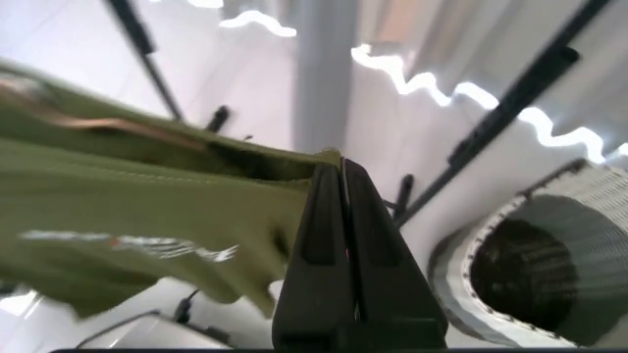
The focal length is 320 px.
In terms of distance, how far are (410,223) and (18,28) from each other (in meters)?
1.777

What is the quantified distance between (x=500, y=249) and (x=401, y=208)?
1.071ft

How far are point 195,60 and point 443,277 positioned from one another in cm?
121.6

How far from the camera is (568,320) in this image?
771 millimetres

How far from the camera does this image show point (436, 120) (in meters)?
1.239

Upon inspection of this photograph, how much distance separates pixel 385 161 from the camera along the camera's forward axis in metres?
1.143

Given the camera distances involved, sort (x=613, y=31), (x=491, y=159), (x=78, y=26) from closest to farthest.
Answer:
(x=613, y=31) → (x=491, y=159) → (x=78, y=26)

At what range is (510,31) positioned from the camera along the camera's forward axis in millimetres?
1015

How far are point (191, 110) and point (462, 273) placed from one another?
1057mm

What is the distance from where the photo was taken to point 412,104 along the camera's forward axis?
49.82 inches

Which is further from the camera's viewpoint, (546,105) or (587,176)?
(546,105)

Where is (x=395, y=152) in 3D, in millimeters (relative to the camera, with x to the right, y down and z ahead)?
(303, -86, 1163)

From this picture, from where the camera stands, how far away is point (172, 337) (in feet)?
2.169

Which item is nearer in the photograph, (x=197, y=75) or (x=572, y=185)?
(x=572, y=185)

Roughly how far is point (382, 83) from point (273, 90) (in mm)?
446

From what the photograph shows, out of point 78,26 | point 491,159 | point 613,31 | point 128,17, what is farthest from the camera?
point 78,26

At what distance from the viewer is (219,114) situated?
1162 mm

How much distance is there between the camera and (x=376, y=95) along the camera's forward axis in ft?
4.186

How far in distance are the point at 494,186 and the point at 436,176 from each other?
0.690 feet

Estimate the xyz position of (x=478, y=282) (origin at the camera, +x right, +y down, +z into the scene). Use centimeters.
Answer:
(49.4, 32.0, 93.9)

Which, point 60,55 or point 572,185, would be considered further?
point 60,55

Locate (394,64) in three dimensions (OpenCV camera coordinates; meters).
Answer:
(0.340, -0.465, 1.316)

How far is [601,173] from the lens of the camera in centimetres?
63.5
